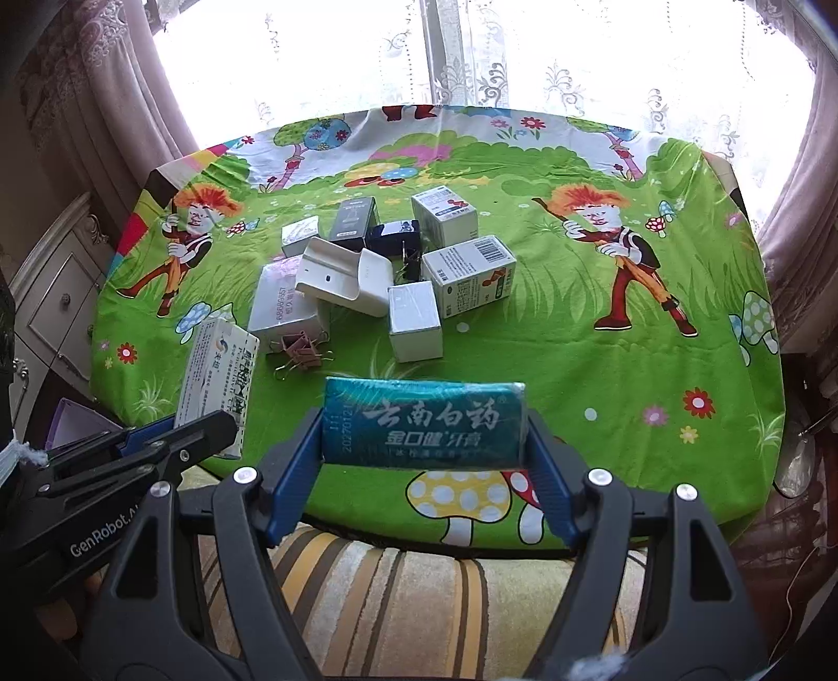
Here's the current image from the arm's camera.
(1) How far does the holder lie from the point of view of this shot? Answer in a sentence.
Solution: From the viewpoint of this photo, the holder is 27.6 centimetres away.
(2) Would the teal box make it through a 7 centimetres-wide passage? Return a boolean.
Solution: true
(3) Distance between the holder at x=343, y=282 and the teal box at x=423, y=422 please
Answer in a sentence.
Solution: The direct distance between the holder and the teal box works out to 20.3 centimetres.
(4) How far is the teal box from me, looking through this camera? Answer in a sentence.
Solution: The teal box has a depth from the camera of 9.8 centimetres.
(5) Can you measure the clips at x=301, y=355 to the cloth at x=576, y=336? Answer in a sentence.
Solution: The estimated distance from the cloth to the clips is 21.8 centimetres.
